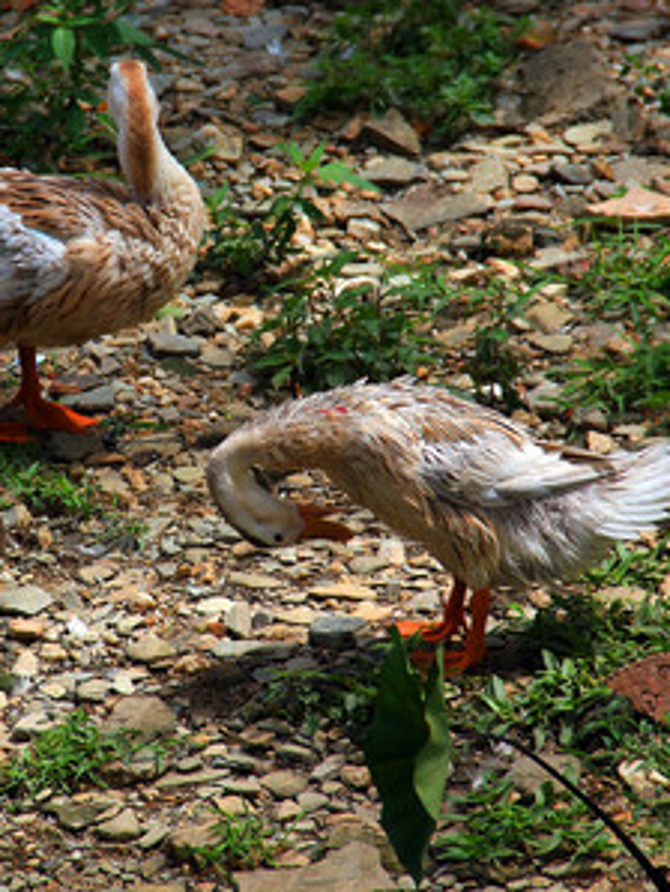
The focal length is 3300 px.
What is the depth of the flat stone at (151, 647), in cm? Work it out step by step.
Endpoints: (127, 657), (170, 642)
True span: about 12.9 cm
Span in pixels = sqrt((170 - 127)^2 + (657 - 642)^2) = 46 px
Distance = focal length * true span / span in pixels = 3300 * 12.9 / 46 = 925.4 cm
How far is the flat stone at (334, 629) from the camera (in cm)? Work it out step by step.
Endpoints: (308, 626), (366, 626)
True span: about 16.2 cm
Span in pixels = 366 - 308 = 58 px
Distance = focal length * true span / span in pixels = 3300 * 16.2 / 58 = 921.7 cm
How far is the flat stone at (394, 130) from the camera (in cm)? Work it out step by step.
Endpoints: (361, 125), (422, 147)
True span: about 27.4 cm
Span in pixels = sqrt((422 - 361)^2 + (147 - 125)^2) = 65 px
Distance = focal length * true span / span in pixels = 3300 * 27.4 / 65 = 1391.1 cm
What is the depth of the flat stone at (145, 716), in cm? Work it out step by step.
Endpoints: (109, 712), (177, 725)
True span: about 18.7 cm
Span in pixels = sqrt((177 - 109)^2 + (725 - 712)^2) = 69 px
Distance = focal length * true span / span in pixels = 3300 * 18.7 / 69 = 894.3 cm
